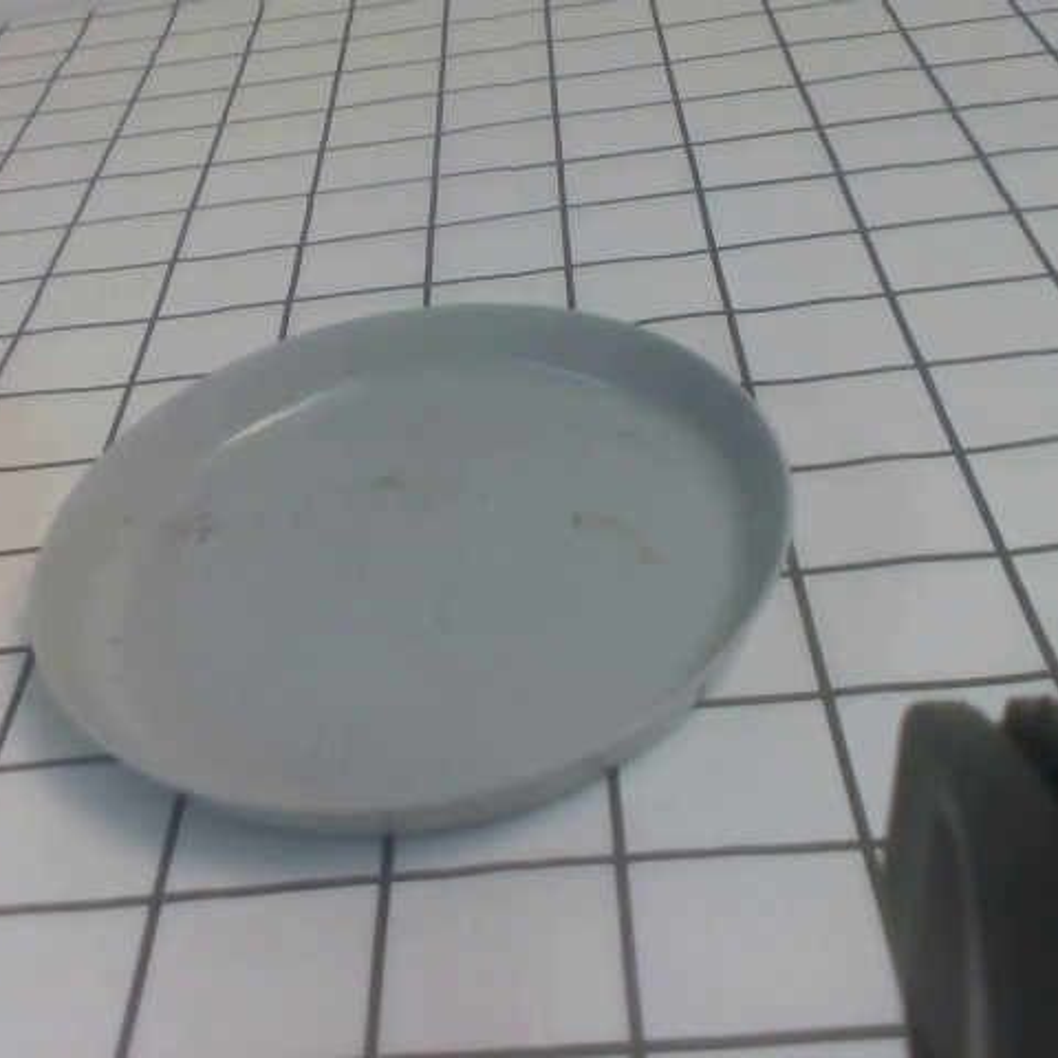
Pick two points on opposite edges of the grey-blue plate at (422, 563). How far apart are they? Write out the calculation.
True size ≈ 18.3 cm
Opposite edges: (33, 608), (787, 532)
Size in the image = √((787 − 33)² + (608 − 532)²) = 758 px
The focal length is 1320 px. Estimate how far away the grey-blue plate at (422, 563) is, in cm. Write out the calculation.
Depth = focal length × true size ÷ size in the image = 1320 × 18.3 ÷ 758 = 31.9 cm
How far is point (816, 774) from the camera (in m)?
0.280
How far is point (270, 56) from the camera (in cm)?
60.1
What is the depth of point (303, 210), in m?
0.492
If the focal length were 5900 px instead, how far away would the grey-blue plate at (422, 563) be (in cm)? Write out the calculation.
Depth = focal length × true size ÷ size in the image = 5900 × 18.3 ÷ 758 = 142.4 cm
